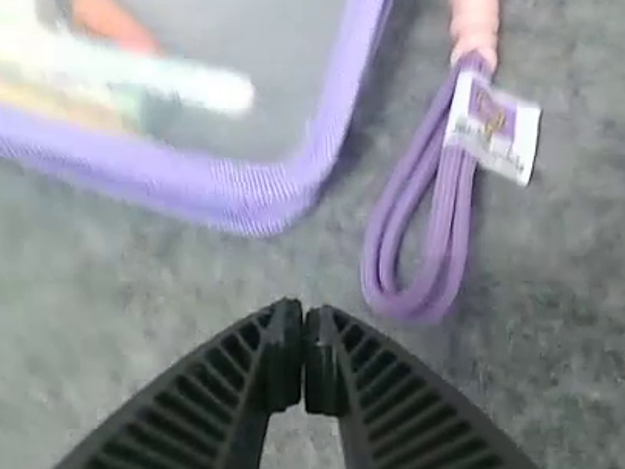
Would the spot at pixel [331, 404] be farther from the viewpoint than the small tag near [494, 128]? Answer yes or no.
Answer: No
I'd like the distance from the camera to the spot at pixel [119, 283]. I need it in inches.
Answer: Approximately 8.5 in.
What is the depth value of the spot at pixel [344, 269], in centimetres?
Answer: I'd estimate 20.6 cm.
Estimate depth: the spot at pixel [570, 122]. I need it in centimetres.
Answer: 20.8 cm, roughly.
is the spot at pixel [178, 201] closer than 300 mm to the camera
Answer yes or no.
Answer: Yes
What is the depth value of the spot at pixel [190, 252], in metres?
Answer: Somewhere near 0.215 m.
